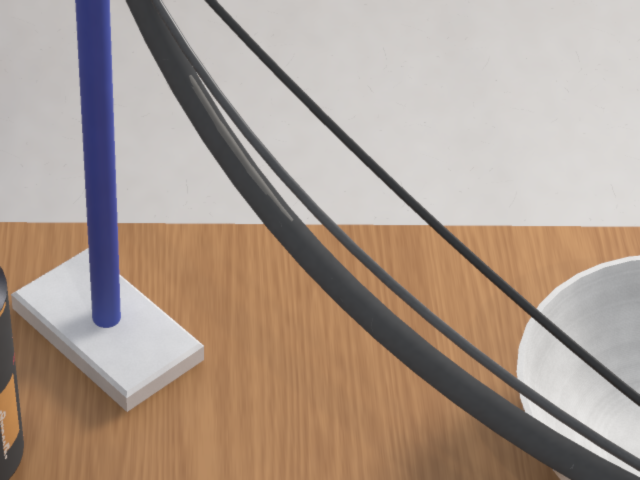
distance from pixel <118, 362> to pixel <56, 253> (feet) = 0.3
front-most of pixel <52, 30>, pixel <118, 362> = pixel <118, 362>
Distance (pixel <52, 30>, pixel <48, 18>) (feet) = 0.1
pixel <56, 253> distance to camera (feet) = 3.0
